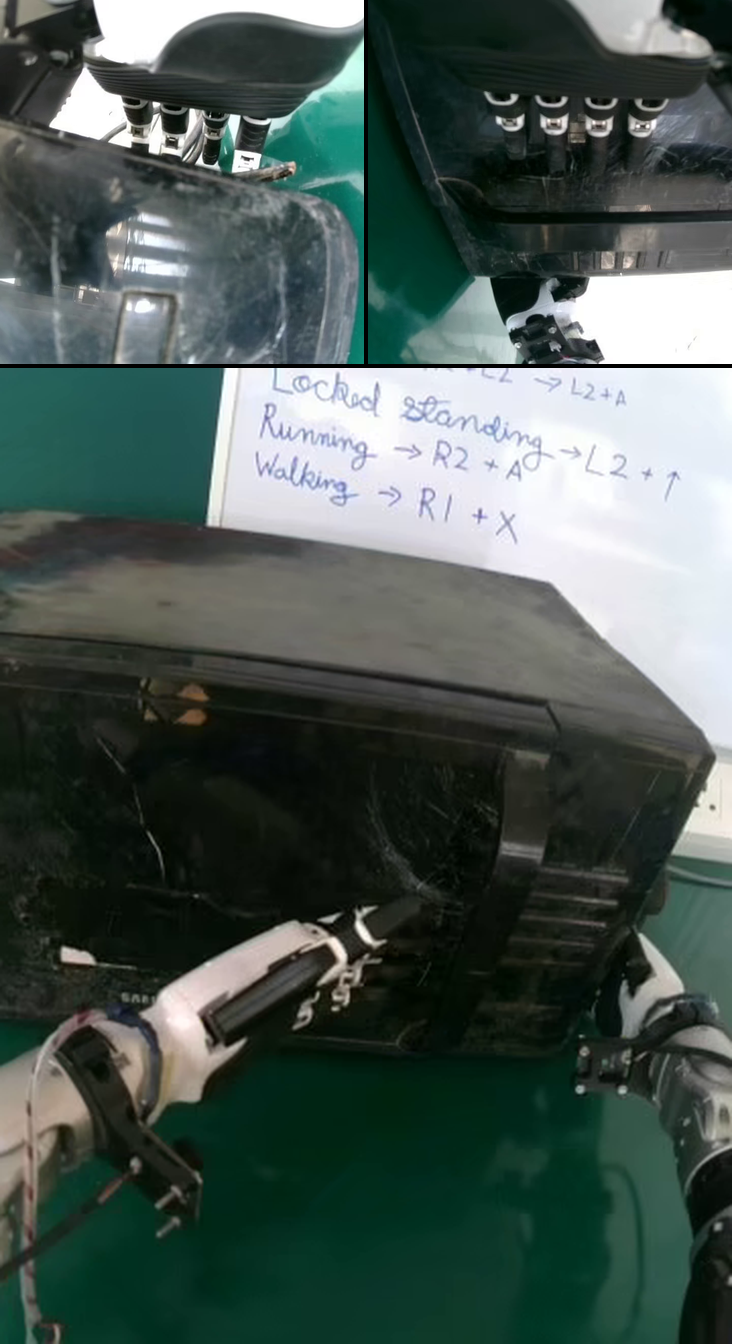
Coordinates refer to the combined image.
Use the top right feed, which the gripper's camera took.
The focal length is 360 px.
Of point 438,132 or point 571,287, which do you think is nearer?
point 438,132

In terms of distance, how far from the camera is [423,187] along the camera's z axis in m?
0.236

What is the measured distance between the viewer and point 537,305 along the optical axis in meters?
0.298

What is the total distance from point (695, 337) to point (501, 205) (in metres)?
1.096

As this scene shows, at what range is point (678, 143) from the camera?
0.578ft

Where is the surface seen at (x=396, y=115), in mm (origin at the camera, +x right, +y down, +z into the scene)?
(-83, -35, 180)

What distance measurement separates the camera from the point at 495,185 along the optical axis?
20.7cm

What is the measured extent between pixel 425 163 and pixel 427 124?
0.028 m

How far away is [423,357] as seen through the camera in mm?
221

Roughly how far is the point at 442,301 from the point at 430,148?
13.2 centimetres

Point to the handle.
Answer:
(614,235)

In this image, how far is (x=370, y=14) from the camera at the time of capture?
14.2 centimetres

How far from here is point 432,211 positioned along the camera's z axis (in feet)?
0.820

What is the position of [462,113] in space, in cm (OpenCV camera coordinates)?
(-4.5, -3.4, 17.7)

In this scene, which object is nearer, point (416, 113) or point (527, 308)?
point (416, 113)

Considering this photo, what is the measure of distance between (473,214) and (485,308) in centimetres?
20.2

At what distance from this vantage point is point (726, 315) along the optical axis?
3.221 feet
